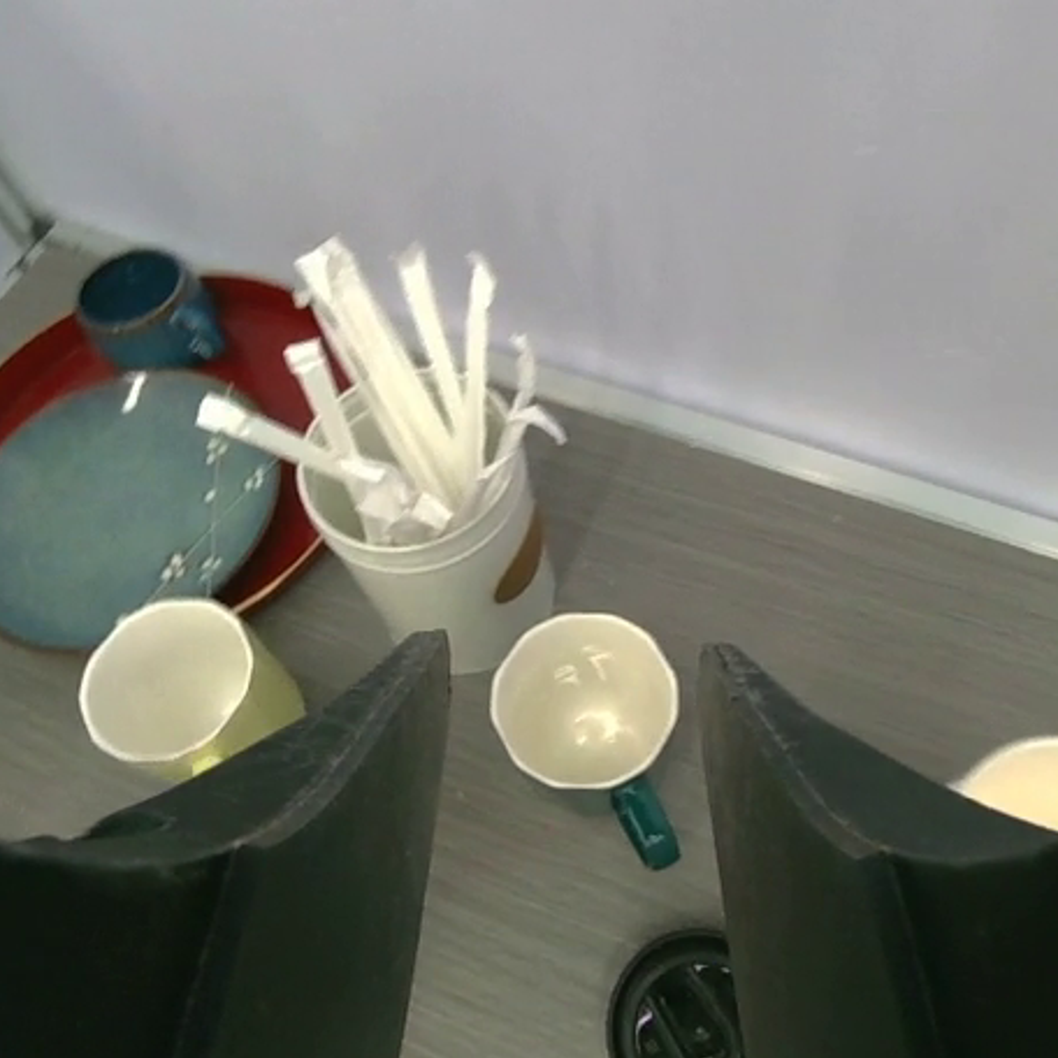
**Question:** How wide does the blue mug measure?
**Answer:** About 8.3 centimeters.

**Question:** Pick the nearer of the black lid and the blue mug.
**Answer:** The black lid.

